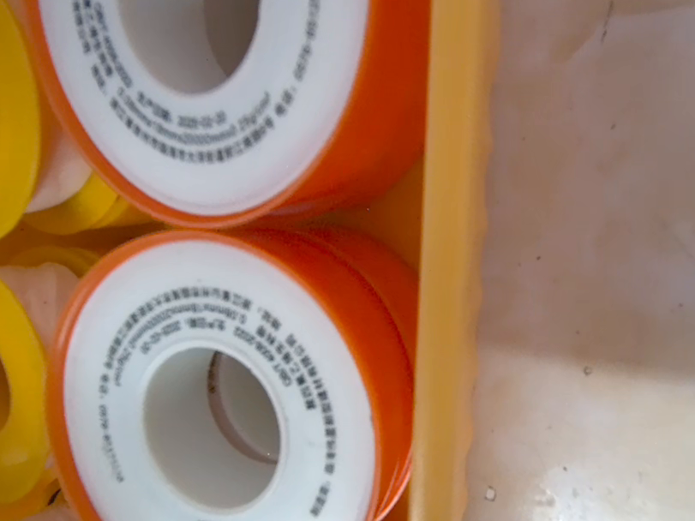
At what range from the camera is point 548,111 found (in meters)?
0.127

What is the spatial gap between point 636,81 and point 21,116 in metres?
0.134

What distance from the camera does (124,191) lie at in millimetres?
120

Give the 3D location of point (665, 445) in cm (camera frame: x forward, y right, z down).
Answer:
(12.0, 7.3, 3.9)

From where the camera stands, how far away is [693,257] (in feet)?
0.378

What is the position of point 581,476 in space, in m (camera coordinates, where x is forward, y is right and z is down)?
(0.130, 0.057, 0.049)

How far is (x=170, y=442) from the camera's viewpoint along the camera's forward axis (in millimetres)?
123

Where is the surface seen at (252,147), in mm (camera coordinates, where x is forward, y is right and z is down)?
(106, -16, -18)

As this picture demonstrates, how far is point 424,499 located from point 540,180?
7.9 centimetres

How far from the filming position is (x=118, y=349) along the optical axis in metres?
0.123

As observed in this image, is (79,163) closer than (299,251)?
No

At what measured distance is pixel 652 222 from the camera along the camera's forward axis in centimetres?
11.8

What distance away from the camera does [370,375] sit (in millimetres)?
100

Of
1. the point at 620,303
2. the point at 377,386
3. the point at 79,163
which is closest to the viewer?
the point at 377,386

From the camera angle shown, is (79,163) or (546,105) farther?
(79,163)

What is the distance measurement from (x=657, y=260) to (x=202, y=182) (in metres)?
0.094

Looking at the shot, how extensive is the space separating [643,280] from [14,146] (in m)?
0.144

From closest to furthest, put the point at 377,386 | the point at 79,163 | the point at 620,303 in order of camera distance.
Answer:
the point at 377,386, the point at 620,303, the point at 79,163

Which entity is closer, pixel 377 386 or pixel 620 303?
pixel 377 386

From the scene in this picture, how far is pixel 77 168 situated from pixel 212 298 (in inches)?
2.40

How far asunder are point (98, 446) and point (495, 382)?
90 mm

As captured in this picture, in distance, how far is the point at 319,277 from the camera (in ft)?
0.351

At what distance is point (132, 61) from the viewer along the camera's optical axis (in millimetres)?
116
